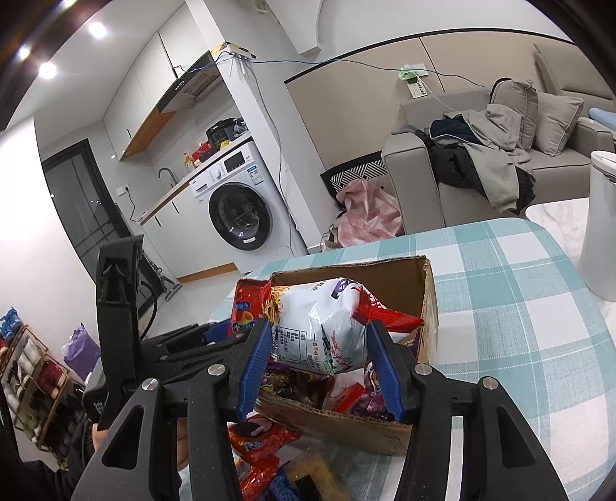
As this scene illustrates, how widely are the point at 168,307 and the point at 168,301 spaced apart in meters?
0.209

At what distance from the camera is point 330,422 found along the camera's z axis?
0.150 m

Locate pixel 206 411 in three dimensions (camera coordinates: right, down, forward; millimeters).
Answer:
(-32, 41, 53)

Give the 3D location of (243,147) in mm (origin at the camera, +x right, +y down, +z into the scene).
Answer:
(-509, -795, 1380)

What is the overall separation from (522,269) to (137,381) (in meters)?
0.466

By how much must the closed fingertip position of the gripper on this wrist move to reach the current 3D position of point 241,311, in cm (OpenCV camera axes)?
(-7.1, 0.4, 7.1)

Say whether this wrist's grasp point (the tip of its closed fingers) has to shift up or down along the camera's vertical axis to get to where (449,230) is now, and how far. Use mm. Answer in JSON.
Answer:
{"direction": "up", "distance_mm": 117}

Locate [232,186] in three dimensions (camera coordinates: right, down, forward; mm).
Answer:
(-617, -574, 1540)

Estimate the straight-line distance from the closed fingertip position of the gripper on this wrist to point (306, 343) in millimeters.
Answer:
19

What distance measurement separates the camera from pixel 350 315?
4.28 inches

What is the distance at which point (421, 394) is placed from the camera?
63 millimetres

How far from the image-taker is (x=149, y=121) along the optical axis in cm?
166.2

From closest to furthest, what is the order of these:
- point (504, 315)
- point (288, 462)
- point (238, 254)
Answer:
point (288, 462) → point (504, 315) → point (238, 254)

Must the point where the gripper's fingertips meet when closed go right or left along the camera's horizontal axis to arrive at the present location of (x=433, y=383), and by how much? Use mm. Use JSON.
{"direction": "right", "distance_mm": 37}

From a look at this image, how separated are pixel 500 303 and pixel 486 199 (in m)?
0.907

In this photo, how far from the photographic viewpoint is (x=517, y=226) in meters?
0.357

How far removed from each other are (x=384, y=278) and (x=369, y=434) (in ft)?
0.553

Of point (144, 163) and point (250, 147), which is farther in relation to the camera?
point (144, 163)

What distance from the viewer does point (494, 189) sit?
31.69 inches

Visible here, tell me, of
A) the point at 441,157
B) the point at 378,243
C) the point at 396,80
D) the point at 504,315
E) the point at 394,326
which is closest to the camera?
the point at 394,326

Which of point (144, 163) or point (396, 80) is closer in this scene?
point (396, 80)

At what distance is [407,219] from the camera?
3.943 ft

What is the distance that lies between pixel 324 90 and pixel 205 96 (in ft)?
3.973

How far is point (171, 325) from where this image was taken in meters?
1.944

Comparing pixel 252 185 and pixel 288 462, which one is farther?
pixel 252 185

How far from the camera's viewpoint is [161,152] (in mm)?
2219

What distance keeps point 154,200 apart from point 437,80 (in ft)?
11.148
